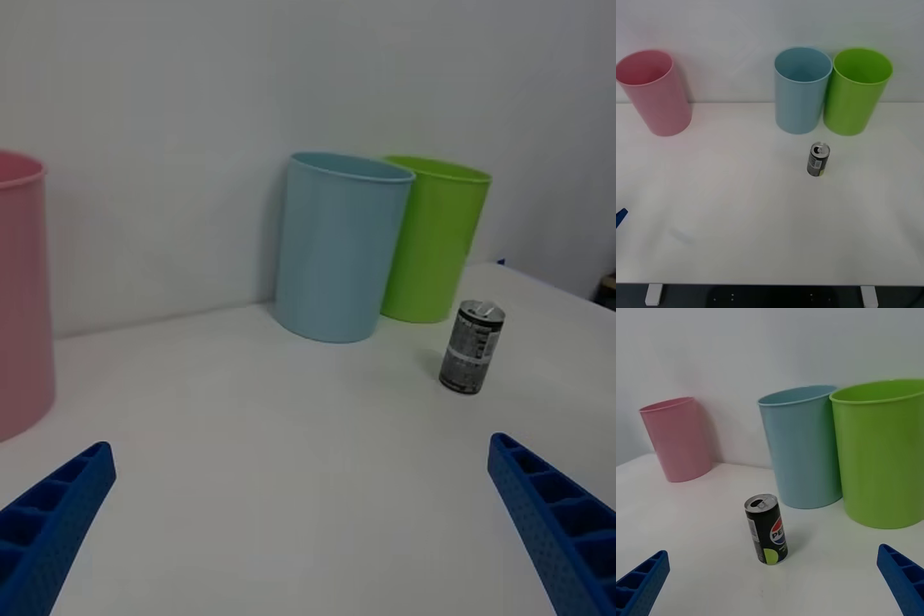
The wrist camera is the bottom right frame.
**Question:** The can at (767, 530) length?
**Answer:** 11.4 cm

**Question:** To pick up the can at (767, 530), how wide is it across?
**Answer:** 5.0 cm

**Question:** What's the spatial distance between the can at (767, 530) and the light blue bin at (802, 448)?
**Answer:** 17.7 cm

